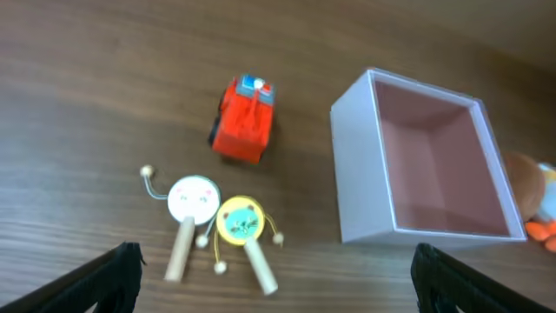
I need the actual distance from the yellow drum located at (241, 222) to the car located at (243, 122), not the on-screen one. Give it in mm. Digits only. 102
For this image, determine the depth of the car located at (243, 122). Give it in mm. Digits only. 272
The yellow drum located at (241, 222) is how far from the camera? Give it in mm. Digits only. 291
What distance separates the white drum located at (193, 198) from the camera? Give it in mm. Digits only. 284
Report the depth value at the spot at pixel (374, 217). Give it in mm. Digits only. 284
